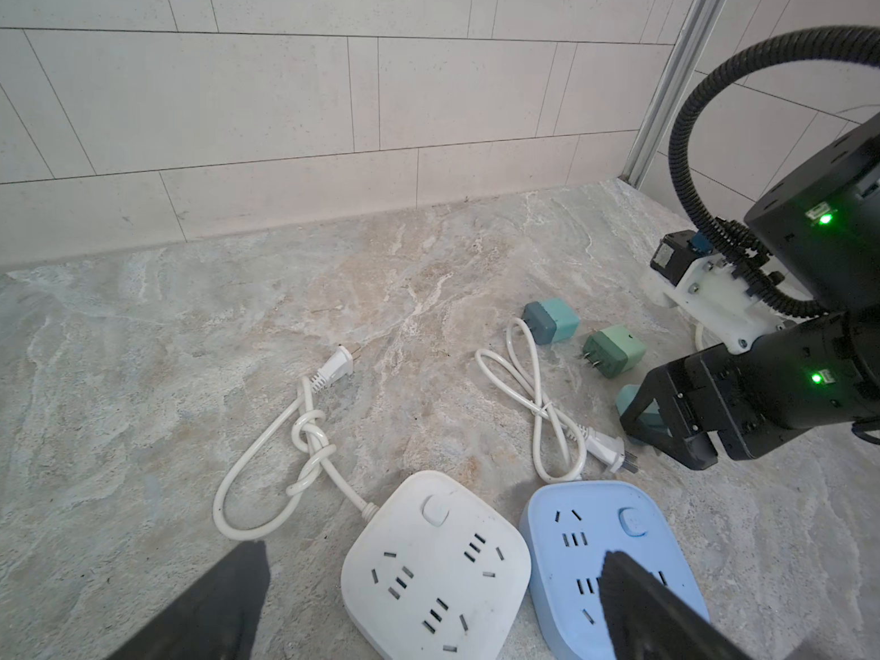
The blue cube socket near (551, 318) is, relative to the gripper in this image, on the right.
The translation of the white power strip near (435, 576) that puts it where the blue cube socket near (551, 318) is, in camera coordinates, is 12.2 centimetres right, 15.2 centimetres up and 17.2 centimetres forward.
